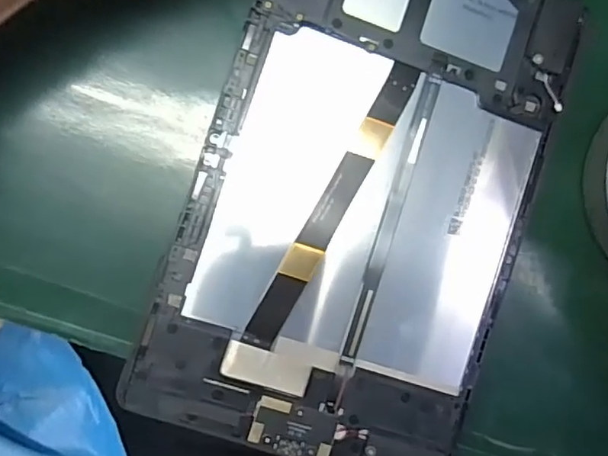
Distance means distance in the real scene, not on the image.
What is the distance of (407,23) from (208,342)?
0.548 feet

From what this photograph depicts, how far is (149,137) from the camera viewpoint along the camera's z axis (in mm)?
268

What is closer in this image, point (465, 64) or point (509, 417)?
point (465, 64)

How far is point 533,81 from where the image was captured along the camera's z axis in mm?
260

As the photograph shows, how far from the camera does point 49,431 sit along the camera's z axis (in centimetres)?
37.2

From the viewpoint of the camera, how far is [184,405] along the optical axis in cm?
24.5

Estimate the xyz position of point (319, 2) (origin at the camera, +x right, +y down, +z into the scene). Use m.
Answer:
(0.007, -0.100, 0.251)

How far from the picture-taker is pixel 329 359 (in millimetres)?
250

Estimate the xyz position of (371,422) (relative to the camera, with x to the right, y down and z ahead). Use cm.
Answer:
(3.1, 8.7, 25.3)

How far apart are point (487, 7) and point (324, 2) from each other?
0.254 ft

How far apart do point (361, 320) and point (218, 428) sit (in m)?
0.077

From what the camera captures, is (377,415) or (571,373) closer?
(377,415)

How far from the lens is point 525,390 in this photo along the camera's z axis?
11.49 inches

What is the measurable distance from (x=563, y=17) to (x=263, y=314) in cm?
19.6

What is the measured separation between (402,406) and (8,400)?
312 mm

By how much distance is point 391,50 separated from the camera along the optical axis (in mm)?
254

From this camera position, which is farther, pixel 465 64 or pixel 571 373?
pixel 571 373

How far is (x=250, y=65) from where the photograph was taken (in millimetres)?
248

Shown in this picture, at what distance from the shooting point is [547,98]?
257 millimetres

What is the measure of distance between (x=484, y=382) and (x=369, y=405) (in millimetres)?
74

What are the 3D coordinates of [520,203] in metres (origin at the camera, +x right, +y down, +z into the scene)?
(0.101, -0.012, 0.258)
